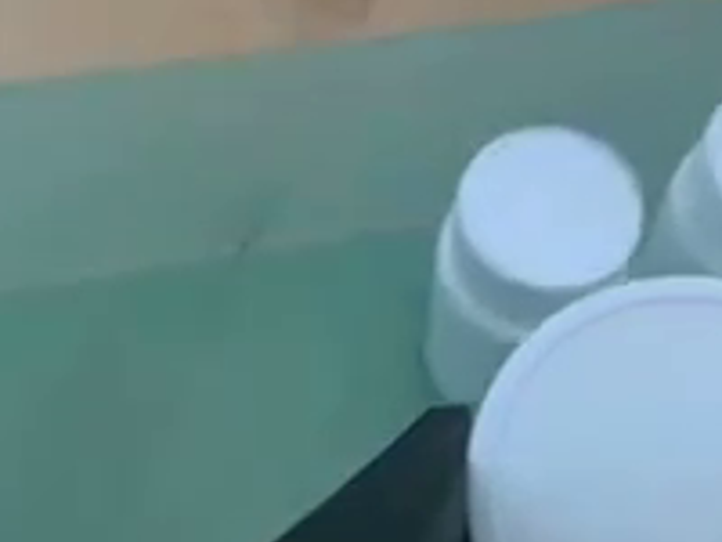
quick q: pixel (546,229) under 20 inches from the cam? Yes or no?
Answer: Yes
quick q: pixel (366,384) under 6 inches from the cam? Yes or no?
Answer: No
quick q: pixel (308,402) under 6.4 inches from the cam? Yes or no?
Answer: No
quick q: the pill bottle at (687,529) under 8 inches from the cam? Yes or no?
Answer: Yes
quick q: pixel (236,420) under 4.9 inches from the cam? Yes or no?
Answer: No
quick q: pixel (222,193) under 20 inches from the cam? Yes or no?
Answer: Yes
